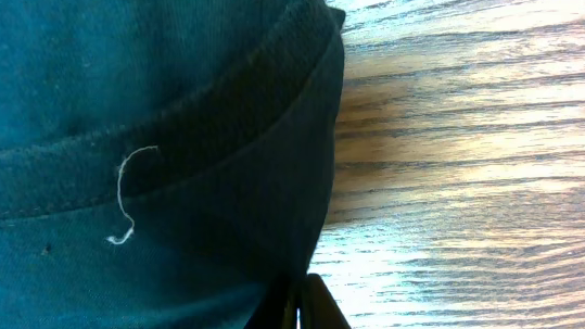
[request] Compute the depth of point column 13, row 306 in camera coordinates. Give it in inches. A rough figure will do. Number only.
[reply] 5
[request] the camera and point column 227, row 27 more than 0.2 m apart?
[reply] no
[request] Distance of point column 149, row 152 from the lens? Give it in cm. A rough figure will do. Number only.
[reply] 11
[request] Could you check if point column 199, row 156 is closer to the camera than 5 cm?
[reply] no
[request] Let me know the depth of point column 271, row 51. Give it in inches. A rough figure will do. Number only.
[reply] 4
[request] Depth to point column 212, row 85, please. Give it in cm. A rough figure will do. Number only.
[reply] 10
